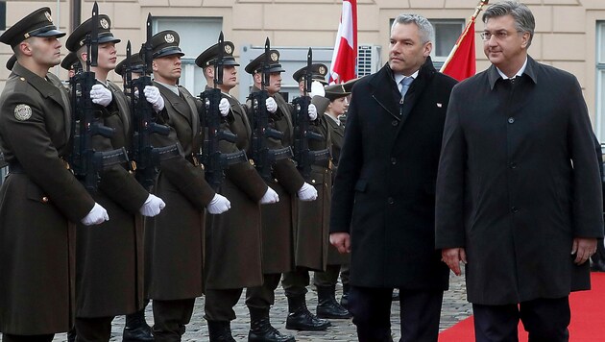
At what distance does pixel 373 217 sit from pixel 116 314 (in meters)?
1.63

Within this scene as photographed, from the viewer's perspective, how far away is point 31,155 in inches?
362

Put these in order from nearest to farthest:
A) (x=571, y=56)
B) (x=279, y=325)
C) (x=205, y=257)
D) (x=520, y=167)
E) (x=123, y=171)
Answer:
(x=520, y=167) < (x=123, y=171) < (x=205, y=257) < (x=279, y=325) < (x=571, y=56)

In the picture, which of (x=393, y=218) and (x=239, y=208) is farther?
(x=239, y=208)

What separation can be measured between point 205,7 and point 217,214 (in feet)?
53.1

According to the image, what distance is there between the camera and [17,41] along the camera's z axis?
31.7ft

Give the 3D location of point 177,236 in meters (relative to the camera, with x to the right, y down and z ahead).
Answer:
(-0.70, 0.36, 11.52)

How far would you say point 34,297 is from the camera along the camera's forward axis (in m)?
9.40

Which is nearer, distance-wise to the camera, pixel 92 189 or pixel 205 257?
pixel 92 189

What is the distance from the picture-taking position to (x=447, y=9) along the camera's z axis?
28044 millimetres

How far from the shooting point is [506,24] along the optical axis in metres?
8.75

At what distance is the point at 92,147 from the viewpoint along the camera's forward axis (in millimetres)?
10115

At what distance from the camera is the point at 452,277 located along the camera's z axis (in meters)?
20.7

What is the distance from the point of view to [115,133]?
1057cm

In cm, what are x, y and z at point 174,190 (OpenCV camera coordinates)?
(-71, 11, 1148)

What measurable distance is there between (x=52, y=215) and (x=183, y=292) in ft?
6.69

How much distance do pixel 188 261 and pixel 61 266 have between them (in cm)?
203

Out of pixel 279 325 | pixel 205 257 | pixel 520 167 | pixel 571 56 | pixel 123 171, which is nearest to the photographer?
pixel 520 167

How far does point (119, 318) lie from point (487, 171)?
6.81 metres

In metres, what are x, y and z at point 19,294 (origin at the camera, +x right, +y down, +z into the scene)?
(-1.28, 0.56, 9.39)

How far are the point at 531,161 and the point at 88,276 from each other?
273cm

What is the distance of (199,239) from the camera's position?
38.3ft
